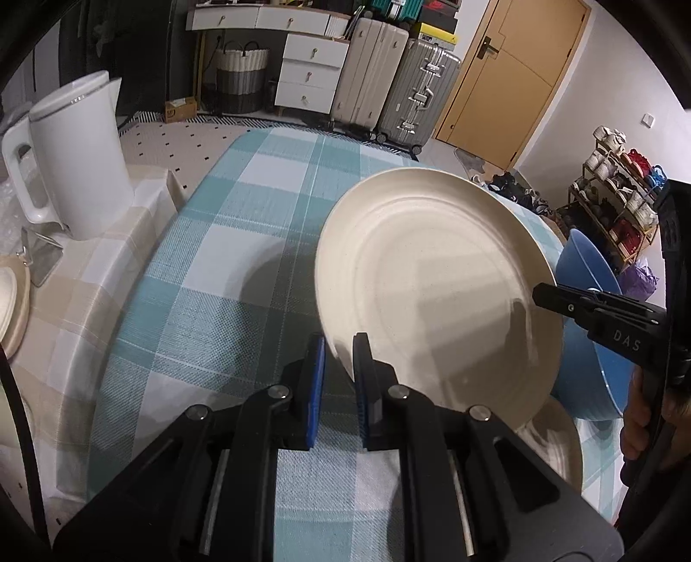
Prompt: Which is closer to the camera if you compare the surface at x=396, y=181 and the surface at x=148, y=161? Answer in a sentence.
Response: The surface at x=396, y=181 is closer.

Prompt: Compute the depth of the surface at x=179, y=267 in camera coordinates. Report lengths in inches. Answer in a sentence.
Response: The surface at x=179, y=267 sits about 8.9 inches away.

Prompt: Is the surface at x=353, y=132 more remote from the camera than the surface at x=210, y=164? Yes or no?
Response: yes

Prompt: Would you say the surface at x=390, y=412 is behind the surface at x=359, y=473, depth-wise, from the camera's view? Yes or no?
Response: no

